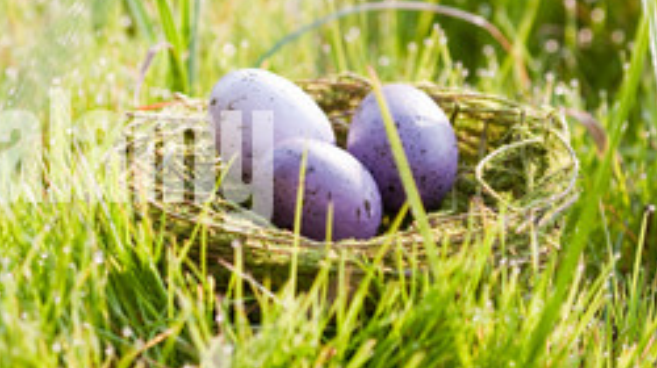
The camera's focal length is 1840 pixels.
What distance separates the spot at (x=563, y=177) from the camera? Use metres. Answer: around 0.423 meters
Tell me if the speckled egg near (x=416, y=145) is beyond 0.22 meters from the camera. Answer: yes
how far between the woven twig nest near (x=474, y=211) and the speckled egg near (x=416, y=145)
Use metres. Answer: around 0.032 meters
